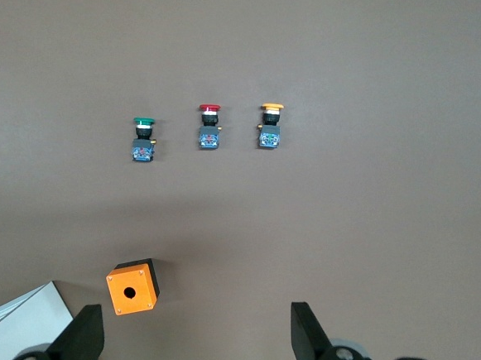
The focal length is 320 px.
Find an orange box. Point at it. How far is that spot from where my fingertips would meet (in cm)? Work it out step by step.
Where the fingertips would meet: at (196, 309), depth ≈ 16.4 cm
Orange box: at (132, 281), depth ≈ 58.5 cm
Forward = object depth - fingertip depth = 58.5 - 16.4 = 42.1 cm
Right of the fingertips ≈ -14.7 cm
Down from the fingertips ≈ 10.4 cm
Straight-line distance = √(forward² + right² + down²) = √(42.1² + (-14.7)² + 10.4²) = 45.8 cm
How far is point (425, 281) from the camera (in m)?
0.633
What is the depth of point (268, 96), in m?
0.595
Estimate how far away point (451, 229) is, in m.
0.618
